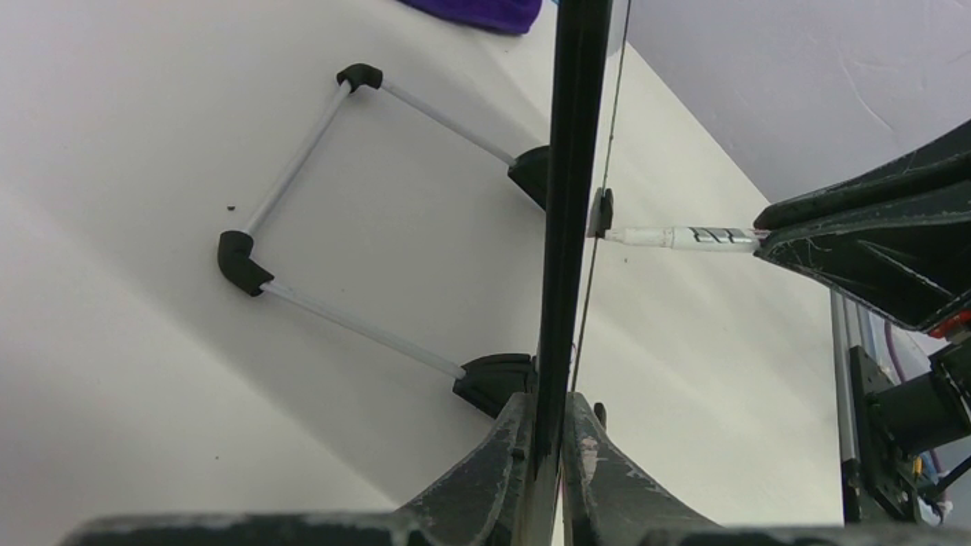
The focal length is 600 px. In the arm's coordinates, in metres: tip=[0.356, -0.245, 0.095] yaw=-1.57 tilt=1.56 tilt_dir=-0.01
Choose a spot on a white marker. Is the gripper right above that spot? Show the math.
White marker: pixel (710, 239)
Where the gripper would land: (391, 519)
Offset right in the picture ≈ 0.084 m
Offset up in the picture ≈ 0.112 m
Picture right, in the arm's axes = (cos(yaw), sin(yaw)) = (cos(-1.57), sin(-1.57)) = (0.001, -1.000)
Picture up, in the arm's axes = (-sin(yaw), cos(yaw)) = (1.000, 0.001)
Move = offset right · picture right + offset up · picture up = 0.084 · (0.001, -1.000) + 0.112 · (1.000, 0.001) = (0.112, -0.084) m
Target = tip + move = (0.356, -0.245) + (0.112, -0.084) = (0.468, -0.329) m
Distance to move = √(0.112² + (-0.084)²) = 0.140 m
Lined up (within 0.02 m)? 0.140 ≥ 0.02, so no
